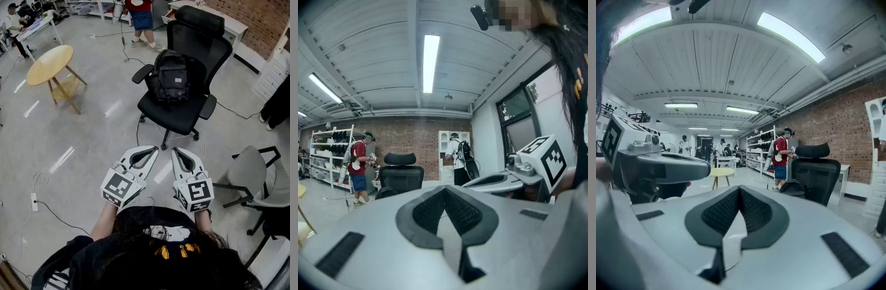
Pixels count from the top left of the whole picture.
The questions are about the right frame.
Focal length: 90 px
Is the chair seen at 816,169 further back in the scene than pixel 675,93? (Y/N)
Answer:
N
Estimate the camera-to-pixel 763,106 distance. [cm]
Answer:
284
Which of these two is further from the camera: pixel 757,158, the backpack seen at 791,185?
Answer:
pixel 757,158
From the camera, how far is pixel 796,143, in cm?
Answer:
249
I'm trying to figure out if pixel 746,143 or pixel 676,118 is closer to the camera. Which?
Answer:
pixel 676,118
